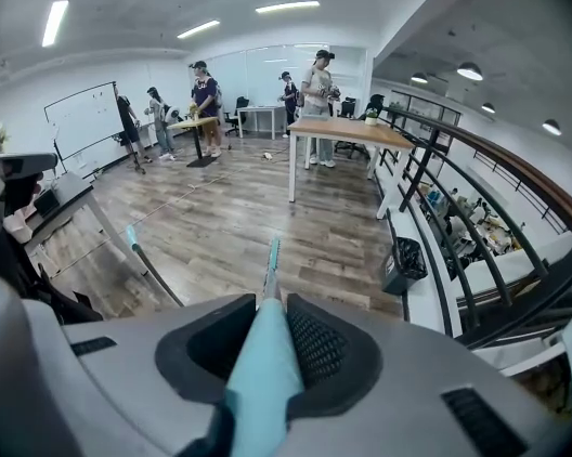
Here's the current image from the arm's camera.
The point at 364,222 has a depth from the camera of 1475 millimetres.
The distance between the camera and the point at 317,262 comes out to 1157 millimetres.
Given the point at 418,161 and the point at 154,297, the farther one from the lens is the point at 418,161.
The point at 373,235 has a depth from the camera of 1357 millimetres.
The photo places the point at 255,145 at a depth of 3146 millimetres.
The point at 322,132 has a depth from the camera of 1108 millimetres.
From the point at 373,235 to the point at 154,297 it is 1762 millimetres.
